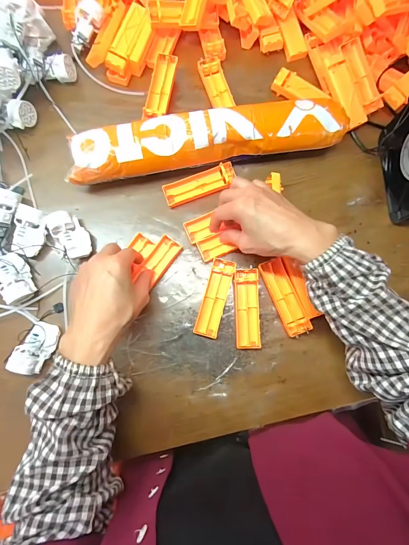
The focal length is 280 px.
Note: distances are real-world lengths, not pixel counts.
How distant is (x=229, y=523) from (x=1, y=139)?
0.566 meters

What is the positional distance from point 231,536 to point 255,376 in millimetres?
206

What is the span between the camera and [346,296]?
304 mm

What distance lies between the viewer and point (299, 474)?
0.245m

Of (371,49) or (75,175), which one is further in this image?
(371,49)

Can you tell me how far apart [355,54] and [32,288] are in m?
0.595

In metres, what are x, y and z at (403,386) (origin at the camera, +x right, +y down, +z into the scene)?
(0.198, 0.113, 0.282)

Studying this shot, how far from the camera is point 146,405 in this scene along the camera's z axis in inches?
15.56

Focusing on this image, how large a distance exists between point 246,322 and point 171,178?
248mm

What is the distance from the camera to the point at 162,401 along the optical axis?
39.2 centimetres

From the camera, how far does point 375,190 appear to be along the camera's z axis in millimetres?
444

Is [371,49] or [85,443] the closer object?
[85,443]

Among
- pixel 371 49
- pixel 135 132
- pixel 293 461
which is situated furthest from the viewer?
pixel 371 49

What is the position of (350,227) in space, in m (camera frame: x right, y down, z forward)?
(0.223, -0.069, 0.433)

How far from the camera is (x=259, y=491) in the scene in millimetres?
238

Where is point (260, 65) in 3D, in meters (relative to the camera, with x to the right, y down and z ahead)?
(0.093, -0.341, 0.469)

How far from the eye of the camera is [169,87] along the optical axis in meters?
0.442

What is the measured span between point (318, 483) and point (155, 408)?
0.232m

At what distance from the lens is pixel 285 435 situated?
0.324 metres

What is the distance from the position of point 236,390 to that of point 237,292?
0.442 ft

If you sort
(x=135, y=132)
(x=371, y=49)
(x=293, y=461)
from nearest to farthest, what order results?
1. (x=293, y=461)
2. (x=135, y=132)
3. (x=371, y=49)

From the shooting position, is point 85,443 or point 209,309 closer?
point 85,443

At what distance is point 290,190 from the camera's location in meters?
0.446
